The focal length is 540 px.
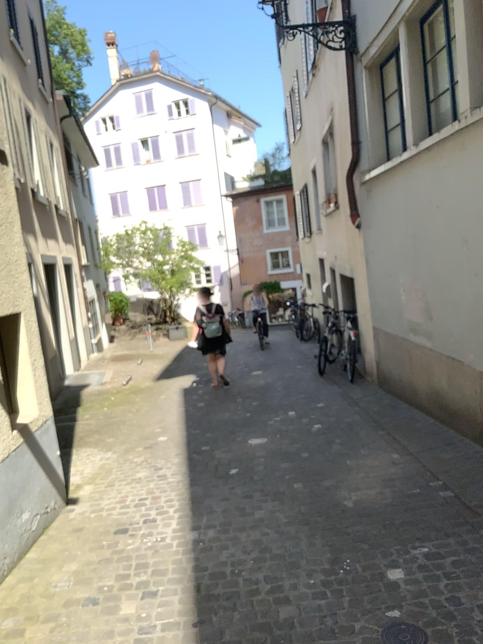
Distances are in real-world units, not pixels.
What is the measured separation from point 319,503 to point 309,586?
0.98m

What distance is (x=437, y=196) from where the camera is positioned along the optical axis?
4.48 meters

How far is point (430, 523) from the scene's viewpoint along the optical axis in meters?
3.18

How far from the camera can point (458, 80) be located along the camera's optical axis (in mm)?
4082

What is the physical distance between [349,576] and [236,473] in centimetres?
181

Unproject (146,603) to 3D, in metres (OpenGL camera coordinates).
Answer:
(-0.48, -1.40, -2.67)

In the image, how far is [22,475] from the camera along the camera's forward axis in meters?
3.48

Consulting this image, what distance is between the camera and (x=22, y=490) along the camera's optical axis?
3438 mm

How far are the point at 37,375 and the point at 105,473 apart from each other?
1.18 m

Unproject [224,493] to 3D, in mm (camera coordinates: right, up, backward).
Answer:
(-137, -1281, -4004)

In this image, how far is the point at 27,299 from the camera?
391cm

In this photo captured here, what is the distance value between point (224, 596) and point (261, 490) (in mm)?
1336

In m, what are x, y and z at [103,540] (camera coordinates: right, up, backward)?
(-0.88, -1.39, -3.41)

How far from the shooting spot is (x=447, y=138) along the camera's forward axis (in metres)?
4.25

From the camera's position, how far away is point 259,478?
4246mm

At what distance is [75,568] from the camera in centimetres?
309

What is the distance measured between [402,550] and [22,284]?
2.99 meters
